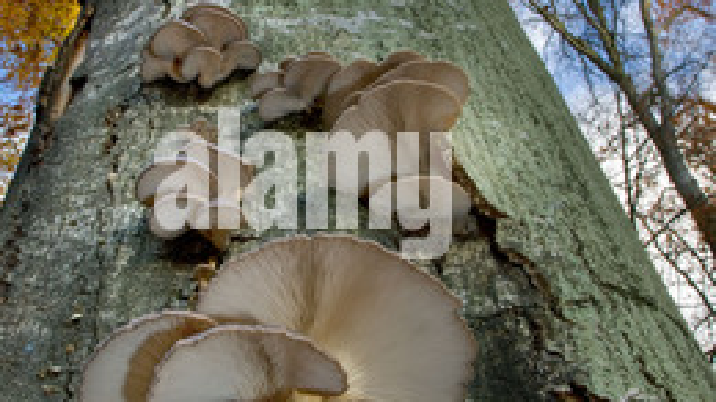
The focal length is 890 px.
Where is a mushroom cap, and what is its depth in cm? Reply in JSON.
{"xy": [356, 318], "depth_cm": 47.1}
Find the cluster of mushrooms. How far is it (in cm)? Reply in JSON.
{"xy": [285, 331], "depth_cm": 41.5}
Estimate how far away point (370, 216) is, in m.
0.601
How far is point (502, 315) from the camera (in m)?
0.513
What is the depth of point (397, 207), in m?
0.586
